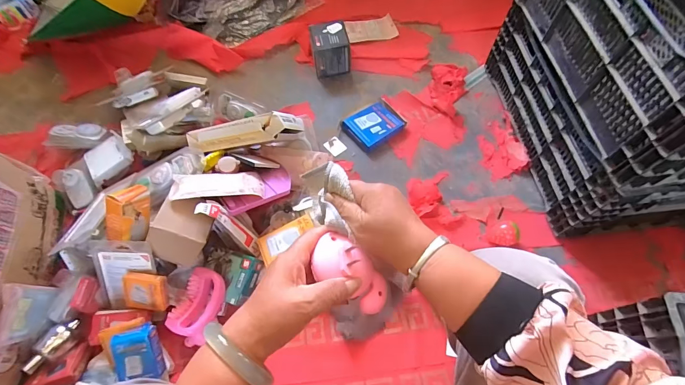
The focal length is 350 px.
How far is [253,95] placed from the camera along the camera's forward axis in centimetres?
105.2

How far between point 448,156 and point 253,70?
676mm

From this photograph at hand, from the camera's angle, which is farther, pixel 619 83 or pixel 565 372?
pixel 619 83

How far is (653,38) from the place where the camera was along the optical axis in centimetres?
56.4

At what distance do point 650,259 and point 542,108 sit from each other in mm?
423

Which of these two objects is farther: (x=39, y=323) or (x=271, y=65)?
(x=271, y=65)

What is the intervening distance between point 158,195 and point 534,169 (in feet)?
3.11

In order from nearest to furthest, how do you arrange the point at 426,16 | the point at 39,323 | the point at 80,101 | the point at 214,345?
1. the point at 214,345
2. the point at 39,323
3. the point at 80,101
4. the point at 426,16

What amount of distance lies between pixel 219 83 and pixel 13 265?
69.2cm

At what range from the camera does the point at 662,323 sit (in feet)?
1.84

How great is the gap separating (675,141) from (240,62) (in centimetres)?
109.7

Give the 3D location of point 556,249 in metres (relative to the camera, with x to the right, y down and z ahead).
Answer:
(0.518, 0.139, 0.844)

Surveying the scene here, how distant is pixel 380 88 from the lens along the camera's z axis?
1.11 m

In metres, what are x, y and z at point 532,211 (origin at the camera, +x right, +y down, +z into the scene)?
(0.481, 0.048, 0.881)

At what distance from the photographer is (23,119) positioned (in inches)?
43.19

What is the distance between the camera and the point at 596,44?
67.5cm

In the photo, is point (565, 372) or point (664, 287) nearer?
point (565, 372)

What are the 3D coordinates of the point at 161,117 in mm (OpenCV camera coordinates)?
(-426, -176, 821)

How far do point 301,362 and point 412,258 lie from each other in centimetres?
54.5

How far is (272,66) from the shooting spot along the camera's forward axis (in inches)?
45.29

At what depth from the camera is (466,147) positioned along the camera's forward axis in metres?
0.99

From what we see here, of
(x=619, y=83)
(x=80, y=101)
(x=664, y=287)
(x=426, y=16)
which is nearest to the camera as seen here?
(x=619, y=83)

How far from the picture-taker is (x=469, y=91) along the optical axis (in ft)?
3.55
